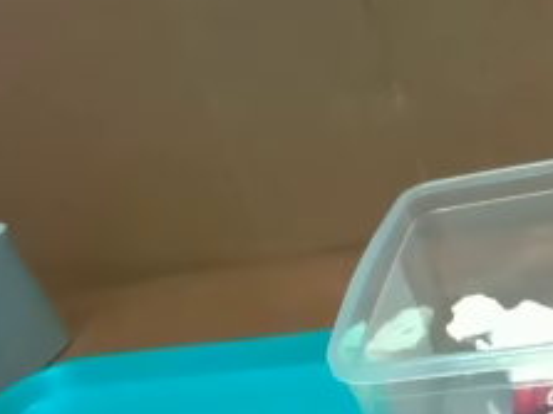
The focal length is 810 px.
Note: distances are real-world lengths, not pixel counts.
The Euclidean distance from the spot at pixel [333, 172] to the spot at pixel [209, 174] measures 10 centimeters.
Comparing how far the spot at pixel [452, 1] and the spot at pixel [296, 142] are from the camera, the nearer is the spot at pixel [452, 1].
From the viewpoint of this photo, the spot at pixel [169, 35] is 64 centimeters away.
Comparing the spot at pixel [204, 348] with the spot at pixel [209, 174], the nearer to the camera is the spot at pixel [204, 348].
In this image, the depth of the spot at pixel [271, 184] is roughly 67 centimeters.
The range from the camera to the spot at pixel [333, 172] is 65 centimeters.
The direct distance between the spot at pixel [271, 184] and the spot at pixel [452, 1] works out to 21 centimeters.
